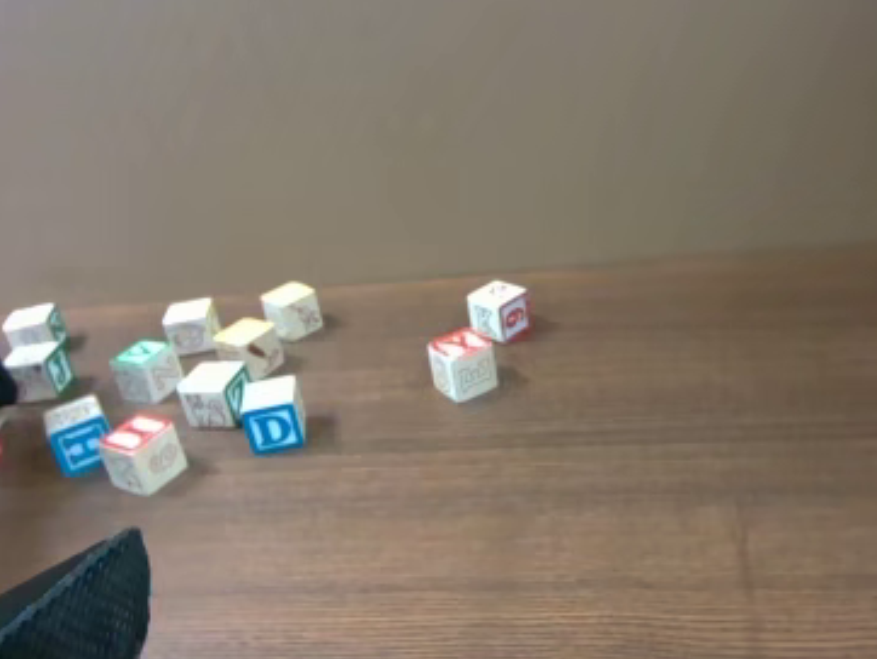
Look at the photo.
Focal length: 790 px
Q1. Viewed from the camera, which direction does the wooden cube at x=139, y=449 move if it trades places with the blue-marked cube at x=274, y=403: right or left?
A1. right

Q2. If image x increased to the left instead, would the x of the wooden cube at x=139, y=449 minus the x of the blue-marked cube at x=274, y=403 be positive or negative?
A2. positive

